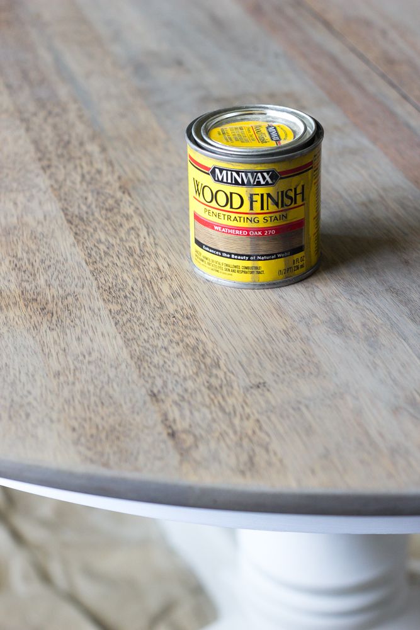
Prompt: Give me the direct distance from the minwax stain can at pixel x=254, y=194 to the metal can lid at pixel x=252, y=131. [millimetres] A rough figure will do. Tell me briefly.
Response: Approximately 41 mm.

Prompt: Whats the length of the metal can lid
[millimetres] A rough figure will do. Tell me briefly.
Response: About 70 mm.

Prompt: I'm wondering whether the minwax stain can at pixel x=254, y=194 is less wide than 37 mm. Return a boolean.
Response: False

